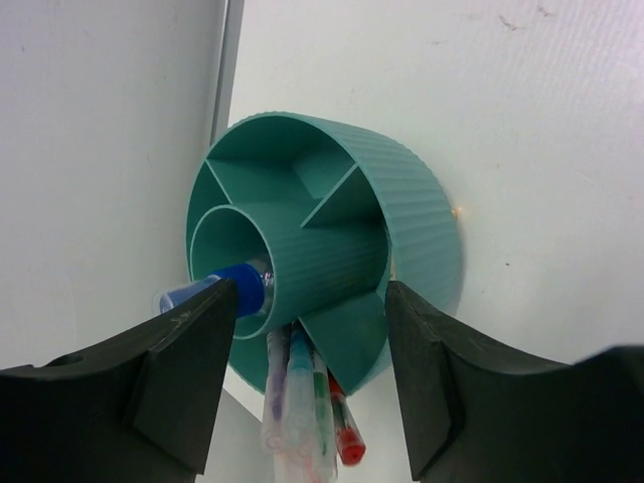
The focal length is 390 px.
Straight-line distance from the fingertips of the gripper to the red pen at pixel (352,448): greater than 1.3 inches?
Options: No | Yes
Yes
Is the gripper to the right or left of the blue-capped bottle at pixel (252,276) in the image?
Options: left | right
right
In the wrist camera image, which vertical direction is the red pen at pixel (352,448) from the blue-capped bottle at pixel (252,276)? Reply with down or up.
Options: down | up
down
